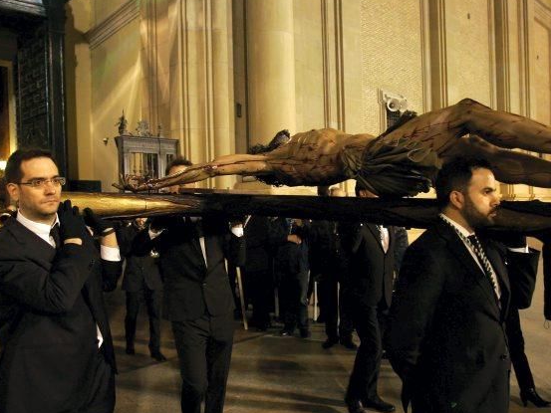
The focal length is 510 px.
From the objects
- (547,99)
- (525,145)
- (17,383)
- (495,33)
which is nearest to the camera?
(17,383)

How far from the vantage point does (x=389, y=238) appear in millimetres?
4641

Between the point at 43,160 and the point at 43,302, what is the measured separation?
0.63m

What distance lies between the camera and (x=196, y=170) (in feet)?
12.9

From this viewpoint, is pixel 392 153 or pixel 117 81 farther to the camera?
pixel 117 81

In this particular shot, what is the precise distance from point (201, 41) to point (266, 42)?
1168 mm

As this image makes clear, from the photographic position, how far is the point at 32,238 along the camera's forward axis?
2.33 meters

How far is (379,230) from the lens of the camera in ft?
15.0

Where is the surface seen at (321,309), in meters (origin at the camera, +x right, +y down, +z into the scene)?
(0.63, 1.41, 6.94)

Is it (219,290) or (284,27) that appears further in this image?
(284,27)

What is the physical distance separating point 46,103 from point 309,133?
10.5 meters

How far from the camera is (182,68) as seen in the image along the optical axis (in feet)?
30.3

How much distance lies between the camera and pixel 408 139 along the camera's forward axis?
301 centimetres

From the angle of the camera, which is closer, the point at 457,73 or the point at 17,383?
the point at 17,383

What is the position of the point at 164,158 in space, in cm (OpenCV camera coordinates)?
(-185, -80, 879)

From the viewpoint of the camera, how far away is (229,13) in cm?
956

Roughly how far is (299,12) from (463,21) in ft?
23.2

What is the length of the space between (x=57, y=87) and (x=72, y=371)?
1174 centimetres

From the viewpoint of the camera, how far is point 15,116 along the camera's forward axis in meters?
16.0

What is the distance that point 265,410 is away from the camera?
4.16m

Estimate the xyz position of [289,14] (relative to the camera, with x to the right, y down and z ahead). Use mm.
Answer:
(263, -3511, 9418)

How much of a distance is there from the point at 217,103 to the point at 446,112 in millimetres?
6675

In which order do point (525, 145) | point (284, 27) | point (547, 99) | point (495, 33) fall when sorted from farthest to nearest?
point (547, 99) > point (495, 33) > point (284, 27) > point (525, 145)
